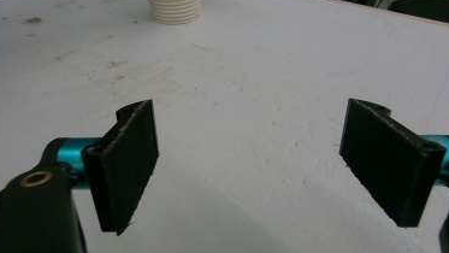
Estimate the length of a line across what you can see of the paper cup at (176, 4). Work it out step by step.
True size ≈ 6.8 cm
Endpoints: (151, 4), (200, 4)
Size in the image = 200 - 151 = 49 px
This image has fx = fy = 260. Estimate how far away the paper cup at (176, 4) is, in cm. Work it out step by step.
Distance from the camera = focal length × true size / size in the image = 260 × 6.8 / 49 = 36.1 cm
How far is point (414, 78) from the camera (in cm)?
25.7
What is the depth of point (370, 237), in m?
0.148
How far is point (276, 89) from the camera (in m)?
0.248
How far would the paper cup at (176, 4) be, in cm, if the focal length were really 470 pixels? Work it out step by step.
Distance from the camera = focal length × true size / size in the image = 470 × 6.8 / 49 = 65.2 cm
